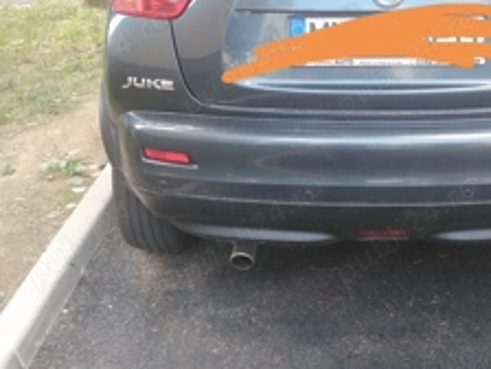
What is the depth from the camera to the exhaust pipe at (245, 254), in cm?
200.7
